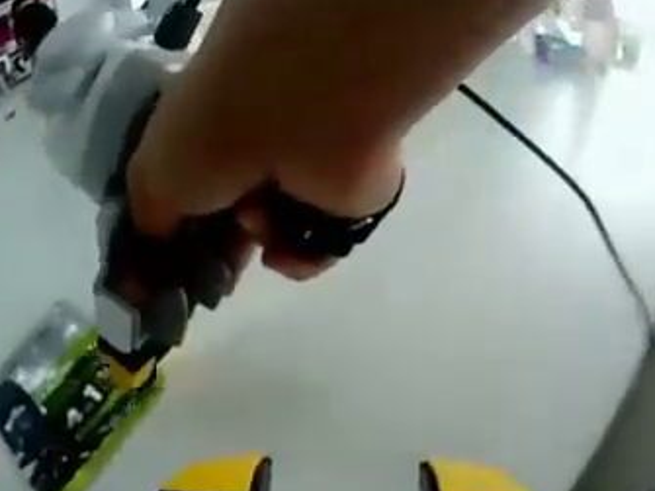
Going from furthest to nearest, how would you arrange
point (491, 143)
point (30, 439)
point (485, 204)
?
1. point (491, 143)
2. point (485, 204)
3. point (30, 439)

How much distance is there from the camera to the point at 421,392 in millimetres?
211

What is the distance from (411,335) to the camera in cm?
24.2

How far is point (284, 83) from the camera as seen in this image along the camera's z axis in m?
0.092

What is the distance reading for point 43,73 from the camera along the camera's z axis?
12.4cm

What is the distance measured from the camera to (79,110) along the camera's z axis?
13.2cm

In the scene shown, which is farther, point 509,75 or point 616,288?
point 509,75

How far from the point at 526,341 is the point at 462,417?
0.067 metres

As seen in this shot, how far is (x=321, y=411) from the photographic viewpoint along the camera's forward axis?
0.686 feet

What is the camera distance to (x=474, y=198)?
349 mm

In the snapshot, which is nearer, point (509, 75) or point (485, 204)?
point (485, 204)

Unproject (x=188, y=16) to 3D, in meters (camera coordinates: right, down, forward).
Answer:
(-0.058, -0.095, 0.145)

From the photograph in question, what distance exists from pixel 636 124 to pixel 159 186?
2.137ft

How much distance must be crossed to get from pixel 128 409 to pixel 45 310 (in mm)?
157

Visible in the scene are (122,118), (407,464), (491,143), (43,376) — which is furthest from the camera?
(491,143)

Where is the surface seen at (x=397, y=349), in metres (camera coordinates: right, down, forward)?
(0.041, 0.061, 0.236)

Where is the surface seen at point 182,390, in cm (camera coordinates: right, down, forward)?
(-8.9, 8.6, 22.9)

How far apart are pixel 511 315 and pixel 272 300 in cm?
15.9

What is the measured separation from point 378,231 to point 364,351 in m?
0.117

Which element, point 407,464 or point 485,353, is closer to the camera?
point 407,464

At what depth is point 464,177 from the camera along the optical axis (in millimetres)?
380

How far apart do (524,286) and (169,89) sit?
0.247 meters

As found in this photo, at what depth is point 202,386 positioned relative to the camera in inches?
9.05
